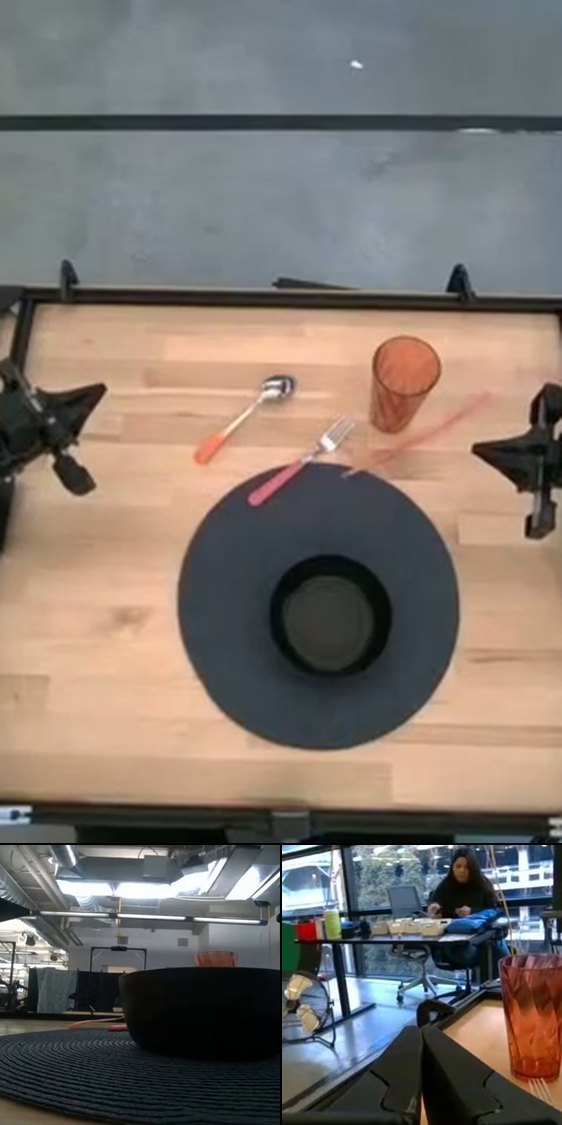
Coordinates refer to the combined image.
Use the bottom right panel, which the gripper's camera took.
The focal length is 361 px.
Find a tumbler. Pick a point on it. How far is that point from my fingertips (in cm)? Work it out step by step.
Where the fingertips would meet: pixel (419, 1044), depth ≈ 11.0 cm
Tumbler: pixel (538, 1014), depth ≈ 44.5 cm
Ahead = object depth - fingertip depth = 44.5 - 11.0 = 33.5 cm
Right of the fingertips ≈ 17.8 cm
Down from the fingertips ≈ 2.2 cm
Distance = sqrt(ahead^2 + right^2 + down^2) = sqrt(33.5^2 + 17.8^2 + 2.2^2) = 38.0 cm
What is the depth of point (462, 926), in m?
2.20
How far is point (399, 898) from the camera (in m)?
3.58
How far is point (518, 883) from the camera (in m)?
3.30
